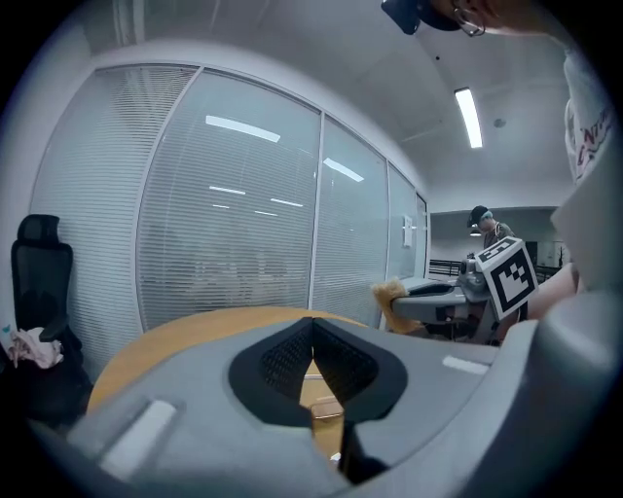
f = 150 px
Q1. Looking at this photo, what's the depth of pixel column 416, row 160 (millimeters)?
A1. Roughly 2511 mm

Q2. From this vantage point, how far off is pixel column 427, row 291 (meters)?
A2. Roughly 0.195 m

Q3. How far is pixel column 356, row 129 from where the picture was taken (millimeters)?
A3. Roughly 1408 mm

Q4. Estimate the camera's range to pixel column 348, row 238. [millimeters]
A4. Roughly 1300 mm

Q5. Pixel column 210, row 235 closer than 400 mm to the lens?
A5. No

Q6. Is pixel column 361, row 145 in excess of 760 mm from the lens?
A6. Yes

